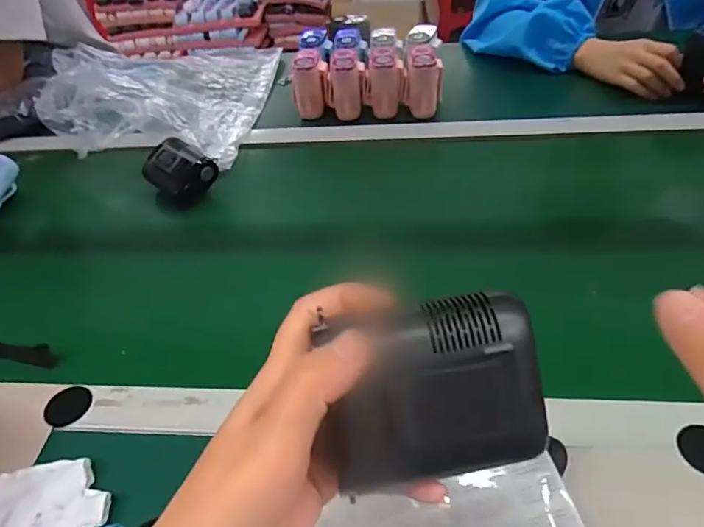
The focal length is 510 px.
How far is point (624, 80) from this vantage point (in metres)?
0.736

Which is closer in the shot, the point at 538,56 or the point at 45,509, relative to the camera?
the point at 45,509

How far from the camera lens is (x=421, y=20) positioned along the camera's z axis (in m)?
2.474

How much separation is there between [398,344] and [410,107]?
0.626 metres

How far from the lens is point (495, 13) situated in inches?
35.29

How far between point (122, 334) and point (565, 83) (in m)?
0.948

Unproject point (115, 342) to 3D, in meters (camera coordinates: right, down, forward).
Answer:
(-0.467, 0.157, 0.999)

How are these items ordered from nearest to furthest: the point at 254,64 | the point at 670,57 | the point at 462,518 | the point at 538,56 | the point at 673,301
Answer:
the point at 673,301
the point at 462,518
the point at 670,57
the point at 538,56
the point at 254,64

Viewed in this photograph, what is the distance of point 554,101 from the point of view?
2.897 feet

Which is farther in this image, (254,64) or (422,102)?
(254,64)

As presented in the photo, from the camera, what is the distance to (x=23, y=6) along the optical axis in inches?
35.01

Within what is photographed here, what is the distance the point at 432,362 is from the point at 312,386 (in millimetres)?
44

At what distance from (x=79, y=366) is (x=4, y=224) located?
338mm

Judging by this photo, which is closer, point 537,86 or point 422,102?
point 422,102

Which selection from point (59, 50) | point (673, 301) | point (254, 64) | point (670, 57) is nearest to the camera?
point (673, 301)

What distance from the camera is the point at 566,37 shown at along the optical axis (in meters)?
0.801

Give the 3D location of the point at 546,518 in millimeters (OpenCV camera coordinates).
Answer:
(125, 164, 325)

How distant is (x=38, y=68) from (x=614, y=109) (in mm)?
1060

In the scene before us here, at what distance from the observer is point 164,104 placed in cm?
74.0

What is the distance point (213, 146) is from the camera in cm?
71.9

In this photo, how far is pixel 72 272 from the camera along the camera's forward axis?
87.3 cm

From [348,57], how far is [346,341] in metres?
0.649

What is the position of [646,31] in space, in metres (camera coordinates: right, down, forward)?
(0.585, -0.462, 1.004)
